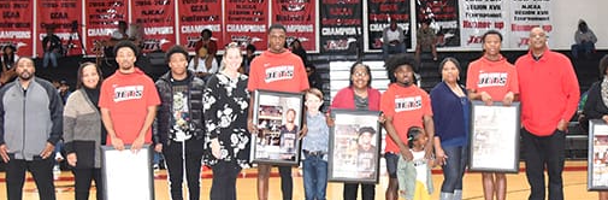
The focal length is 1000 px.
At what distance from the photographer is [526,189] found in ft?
38.5

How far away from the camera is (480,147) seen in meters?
7.96

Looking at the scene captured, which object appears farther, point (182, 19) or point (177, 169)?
point (182, 19)

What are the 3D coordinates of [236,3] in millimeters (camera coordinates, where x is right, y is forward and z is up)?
(-1435, 21916, 2092)

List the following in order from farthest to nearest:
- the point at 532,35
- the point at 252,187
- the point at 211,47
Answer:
the point at 211,47 → the point at 252,187 → the point at 532,35

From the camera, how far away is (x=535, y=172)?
8.19 m

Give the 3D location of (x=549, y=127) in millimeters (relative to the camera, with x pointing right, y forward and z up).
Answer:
(2002, 8028, -220)

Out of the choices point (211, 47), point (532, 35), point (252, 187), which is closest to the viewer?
point (532, 35)

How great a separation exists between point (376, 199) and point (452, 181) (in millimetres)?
3194

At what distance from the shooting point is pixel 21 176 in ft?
28.0

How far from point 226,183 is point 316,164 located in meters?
0.73

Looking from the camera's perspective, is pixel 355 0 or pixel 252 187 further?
pixel 355 0

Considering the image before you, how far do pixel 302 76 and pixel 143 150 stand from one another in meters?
1.39

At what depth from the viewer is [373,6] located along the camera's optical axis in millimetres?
22020

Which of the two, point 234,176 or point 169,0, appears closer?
point 234,176

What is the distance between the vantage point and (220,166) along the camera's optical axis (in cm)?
804

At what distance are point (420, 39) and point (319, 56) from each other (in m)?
2.33

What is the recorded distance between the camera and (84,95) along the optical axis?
842 cm

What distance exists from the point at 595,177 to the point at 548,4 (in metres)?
14.6

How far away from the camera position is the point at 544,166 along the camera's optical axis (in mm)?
8379

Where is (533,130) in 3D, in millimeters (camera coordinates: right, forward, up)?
(1885, 8085, -251)

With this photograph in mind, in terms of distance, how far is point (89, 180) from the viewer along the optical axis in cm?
848

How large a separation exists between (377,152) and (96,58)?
1444cm
